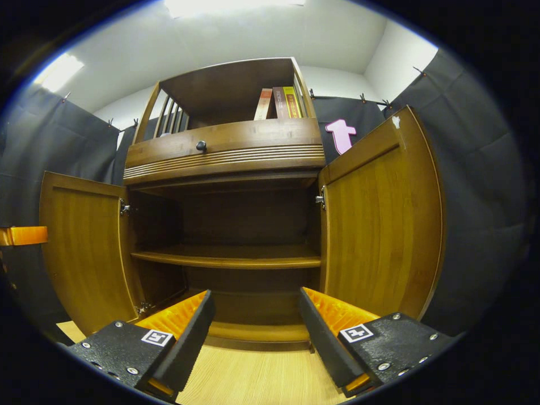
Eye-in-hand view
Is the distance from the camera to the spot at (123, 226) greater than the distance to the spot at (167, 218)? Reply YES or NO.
NO
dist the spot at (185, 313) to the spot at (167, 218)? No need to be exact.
0.68 m
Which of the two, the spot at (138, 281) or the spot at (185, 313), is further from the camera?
the spot at (138, 281)
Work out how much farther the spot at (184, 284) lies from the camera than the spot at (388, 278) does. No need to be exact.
0.58 m
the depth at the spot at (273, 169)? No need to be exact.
0.41 m
